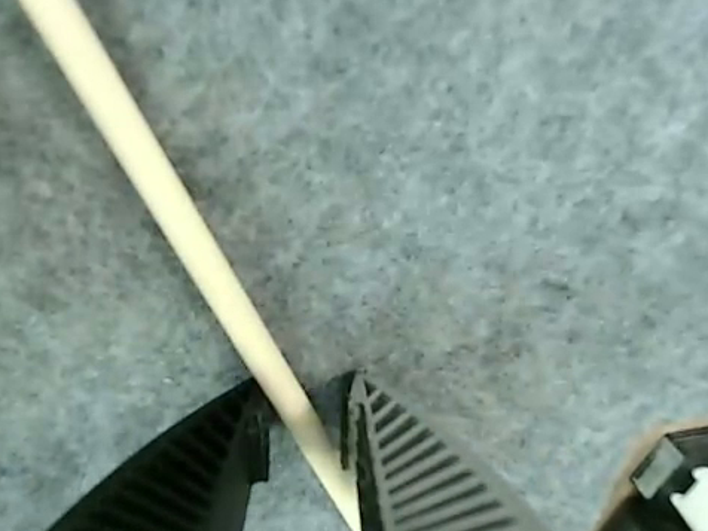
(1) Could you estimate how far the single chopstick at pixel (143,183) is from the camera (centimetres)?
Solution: 9.3 centimetres.
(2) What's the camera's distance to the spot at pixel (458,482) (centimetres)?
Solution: 9.7 centimetres.
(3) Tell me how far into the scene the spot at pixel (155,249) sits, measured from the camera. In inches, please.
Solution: 4.0 inches.
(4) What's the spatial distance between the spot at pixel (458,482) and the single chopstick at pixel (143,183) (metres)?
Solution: 0.062 metres.
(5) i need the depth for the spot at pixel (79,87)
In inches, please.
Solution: 3.4 inches.
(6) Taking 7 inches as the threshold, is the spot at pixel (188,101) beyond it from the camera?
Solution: Nope.
